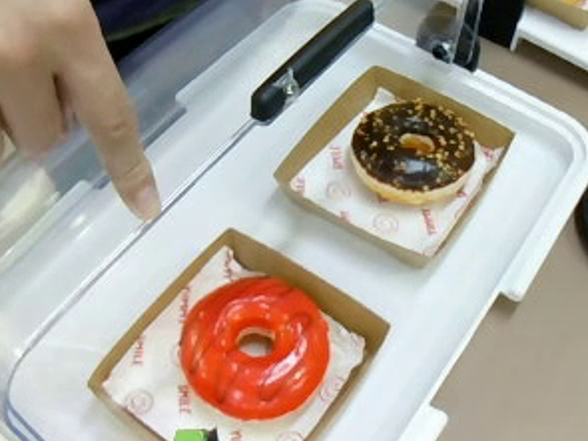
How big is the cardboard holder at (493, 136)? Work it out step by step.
True size ≈ 13.7 cm
Edge pixels: (317, 121), (478, 206)
Size in the image = √((478 − 317)² + (206 − 121)²) = 182 px
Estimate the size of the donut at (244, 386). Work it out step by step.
True size ≈ 8.9 cm
Edge pixels: (180, 349), (327, 349)
Size in the image = 327 − 180 = 147 px
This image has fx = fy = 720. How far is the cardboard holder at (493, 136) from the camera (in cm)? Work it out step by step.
Depth = focal length × true size ÷ size in the image = 720 × 13.7 ÷ 182 = 54.2 cm
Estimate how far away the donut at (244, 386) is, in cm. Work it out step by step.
Depth = focal length × true size ÷ size in the image = 720 × 8.9 ÷ 147 = 43.6 cm
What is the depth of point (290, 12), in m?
0.379
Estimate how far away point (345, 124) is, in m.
0.565
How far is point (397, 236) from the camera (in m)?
0.516
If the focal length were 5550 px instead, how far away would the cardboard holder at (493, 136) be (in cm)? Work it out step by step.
Depth = focal length × true size ÷ size in the image = 5550 × 13.7 ÷ 182 = 417.8 cm
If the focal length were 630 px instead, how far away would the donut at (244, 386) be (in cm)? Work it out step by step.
Depth = focal length × true size ÷ size in the image = 630 × 8.9 ÷ 147 = 38.1 cm
